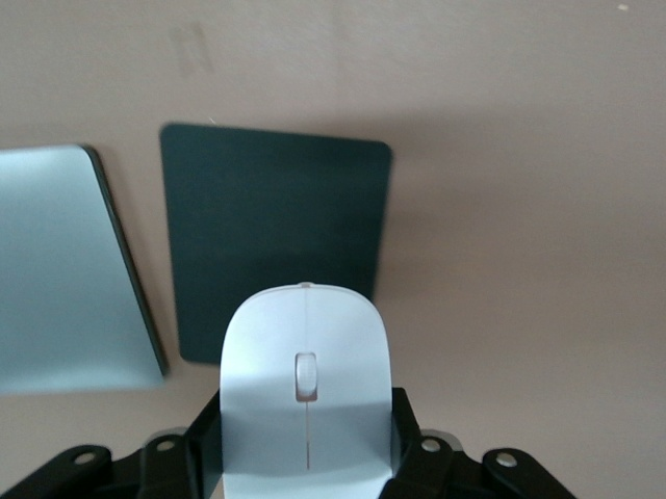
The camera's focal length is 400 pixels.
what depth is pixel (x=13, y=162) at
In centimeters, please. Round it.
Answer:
28 cm, roughly.
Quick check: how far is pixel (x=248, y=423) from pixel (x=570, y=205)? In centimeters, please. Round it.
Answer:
Just about 27 cm.
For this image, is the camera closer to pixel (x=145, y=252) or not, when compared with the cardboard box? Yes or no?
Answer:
This photo doesn't show any cardboard box.
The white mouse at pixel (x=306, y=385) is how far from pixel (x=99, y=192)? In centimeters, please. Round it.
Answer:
That's roughly 24 cm.
